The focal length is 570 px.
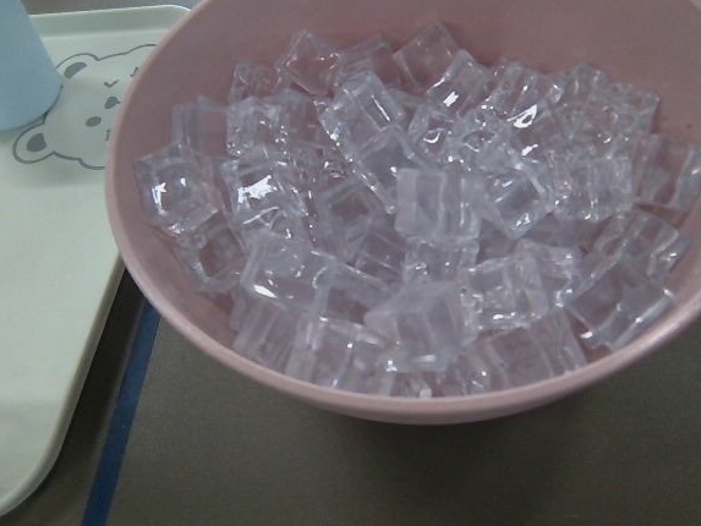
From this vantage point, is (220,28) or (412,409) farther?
(220,28)

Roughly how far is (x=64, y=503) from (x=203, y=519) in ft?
0.192

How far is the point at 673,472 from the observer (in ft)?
0.656

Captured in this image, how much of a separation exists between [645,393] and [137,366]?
208mm

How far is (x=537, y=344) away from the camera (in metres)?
0.153

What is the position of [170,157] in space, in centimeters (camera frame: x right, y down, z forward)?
(-6.2, -3.7, 19.7)

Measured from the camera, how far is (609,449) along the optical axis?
20.7 cm

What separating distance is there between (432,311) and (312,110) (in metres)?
0.110

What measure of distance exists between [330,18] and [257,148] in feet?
0.256

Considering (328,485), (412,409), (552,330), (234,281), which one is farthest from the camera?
(328,485)

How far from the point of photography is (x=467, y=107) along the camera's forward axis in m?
0.234

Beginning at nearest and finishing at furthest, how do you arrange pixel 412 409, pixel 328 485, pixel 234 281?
pixel 412 409 → pixel 234 281 → pixel 328 485

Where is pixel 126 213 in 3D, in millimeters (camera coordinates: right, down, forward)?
(-70, -15, 177)

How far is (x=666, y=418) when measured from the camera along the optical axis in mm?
210

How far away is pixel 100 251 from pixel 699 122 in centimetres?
26.2

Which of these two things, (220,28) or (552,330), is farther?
(220,28)

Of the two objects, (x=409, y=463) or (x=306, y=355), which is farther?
(x=409, y=463)

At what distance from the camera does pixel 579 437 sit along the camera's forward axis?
0.211m

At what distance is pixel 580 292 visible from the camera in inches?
6.33

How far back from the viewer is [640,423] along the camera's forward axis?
0.210 meters

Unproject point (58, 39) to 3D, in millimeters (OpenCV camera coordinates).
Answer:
(-198, -151, 384)

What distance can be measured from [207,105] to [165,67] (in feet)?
0.065

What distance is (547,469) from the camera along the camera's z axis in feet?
0.677
